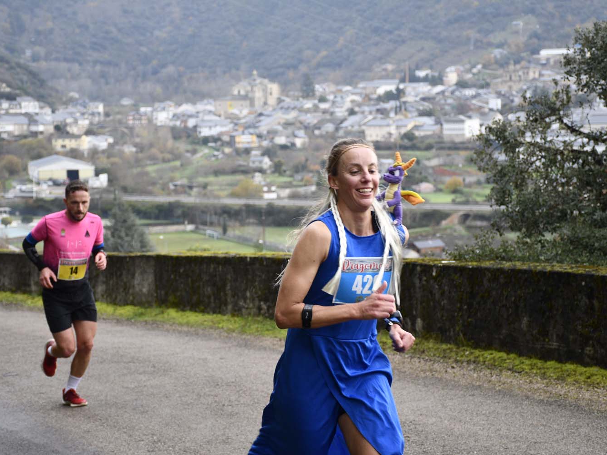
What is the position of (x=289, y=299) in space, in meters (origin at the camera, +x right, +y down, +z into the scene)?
(-0.06, 0.31, 3.54)

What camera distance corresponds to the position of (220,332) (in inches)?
434

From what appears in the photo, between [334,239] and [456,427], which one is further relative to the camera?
[456,427]

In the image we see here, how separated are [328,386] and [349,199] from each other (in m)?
0.83

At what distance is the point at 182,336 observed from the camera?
1096cm

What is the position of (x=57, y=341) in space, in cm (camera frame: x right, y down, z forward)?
(-223, 103, 743)

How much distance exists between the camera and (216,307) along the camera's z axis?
12003 mm

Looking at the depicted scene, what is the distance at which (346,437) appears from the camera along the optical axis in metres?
3.52

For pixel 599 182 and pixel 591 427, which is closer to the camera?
pixel 591 427

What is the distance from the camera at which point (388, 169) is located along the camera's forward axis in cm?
422

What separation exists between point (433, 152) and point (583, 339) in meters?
58.9

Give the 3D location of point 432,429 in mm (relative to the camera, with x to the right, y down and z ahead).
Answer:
(980, 1531, 6218)

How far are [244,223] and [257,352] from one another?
220ft

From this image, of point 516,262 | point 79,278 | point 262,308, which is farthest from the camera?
point 262,308

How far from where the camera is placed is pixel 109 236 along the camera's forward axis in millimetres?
68067

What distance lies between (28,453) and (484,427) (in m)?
3.35

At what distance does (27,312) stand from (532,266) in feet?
30.7

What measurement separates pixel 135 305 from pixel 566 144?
7.71 metres

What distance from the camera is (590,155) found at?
44.6ft

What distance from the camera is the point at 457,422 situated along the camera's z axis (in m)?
6.38

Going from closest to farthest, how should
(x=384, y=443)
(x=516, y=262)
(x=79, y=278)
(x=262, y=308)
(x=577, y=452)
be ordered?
1. (x=384, y=443)
2. (x=577, y=452)
3. (x=79, y=278)
4. (x=516, y=262)
5. (x=262, y=308)

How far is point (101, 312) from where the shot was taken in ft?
43.6
